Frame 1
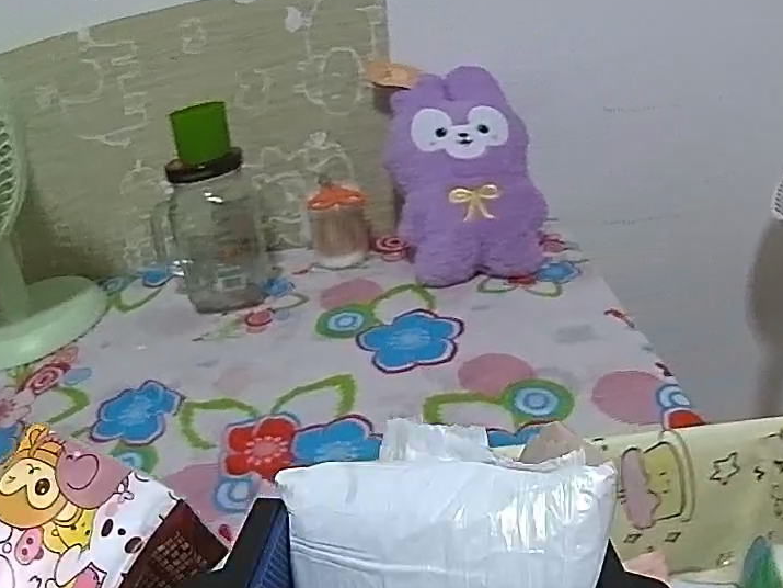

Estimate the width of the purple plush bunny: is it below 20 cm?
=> Yes
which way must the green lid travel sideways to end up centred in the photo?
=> Right
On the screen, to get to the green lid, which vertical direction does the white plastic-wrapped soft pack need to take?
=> Up
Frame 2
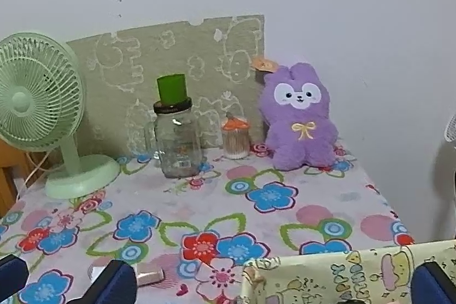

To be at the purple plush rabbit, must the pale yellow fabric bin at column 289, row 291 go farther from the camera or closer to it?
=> Farther
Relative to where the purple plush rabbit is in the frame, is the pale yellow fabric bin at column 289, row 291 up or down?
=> Down
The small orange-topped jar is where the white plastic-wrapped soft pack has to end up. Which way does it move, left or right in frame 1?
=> Left
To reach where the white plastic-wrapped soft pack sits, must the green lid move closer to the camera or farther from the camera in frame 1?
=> Closer
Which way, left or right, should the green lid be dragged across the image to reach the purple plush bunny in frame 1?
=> Right
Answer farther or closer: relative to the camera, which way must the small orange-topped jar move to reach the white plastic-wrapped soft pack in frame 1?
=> Closer
